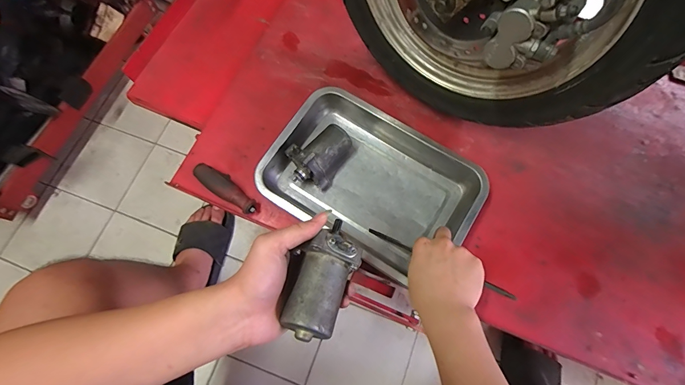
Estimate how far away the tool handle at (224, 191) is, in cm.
54.1
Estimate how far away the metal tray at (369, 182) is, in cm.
54.4
